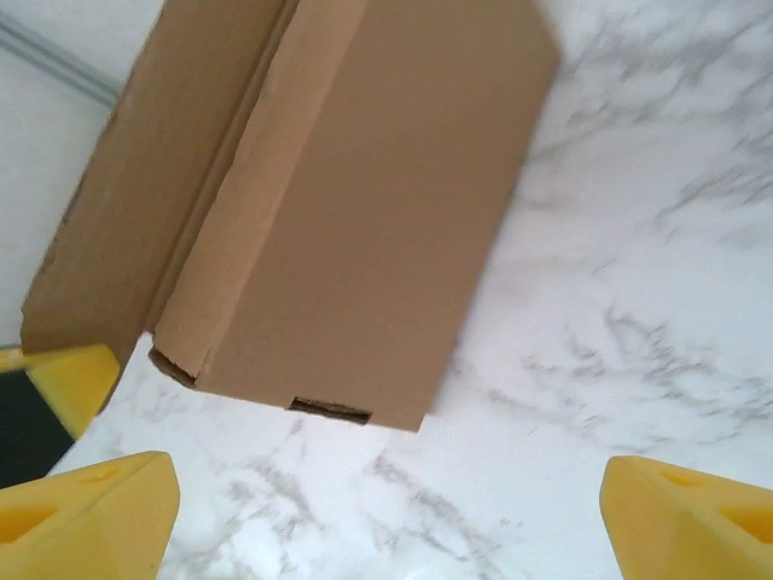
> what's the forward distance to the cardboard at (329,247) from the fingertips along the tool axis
Around 0.133 m forward.
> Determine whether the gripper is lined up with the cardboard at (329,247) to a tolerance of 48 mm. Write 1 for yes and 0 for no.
1
